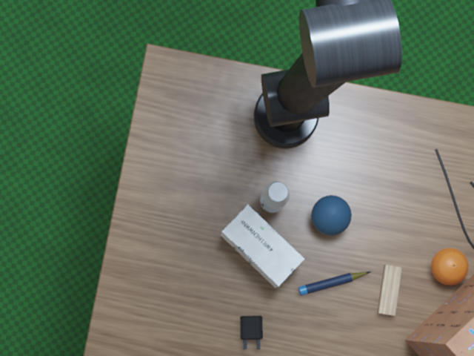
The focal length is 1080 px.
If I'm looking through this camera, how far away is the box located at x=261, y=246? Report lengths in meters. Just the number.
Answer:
1.72
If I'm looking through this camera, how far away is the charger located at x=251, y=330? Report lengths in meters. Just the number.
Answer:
1.77
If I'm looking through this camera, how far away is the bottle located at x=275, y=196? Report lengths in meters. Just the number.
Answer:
1.69
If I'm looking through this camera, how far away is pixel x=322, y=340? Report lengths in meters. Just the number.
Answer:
1.79
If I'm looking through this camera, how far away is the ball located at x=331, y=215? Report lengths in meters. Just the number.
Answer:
1.75
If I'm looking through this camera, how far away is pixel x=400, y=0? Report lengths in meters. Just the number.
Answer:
2.64
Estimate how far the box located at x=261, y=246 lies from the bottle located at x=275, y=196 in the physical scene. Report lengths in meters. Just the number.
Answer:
0.09
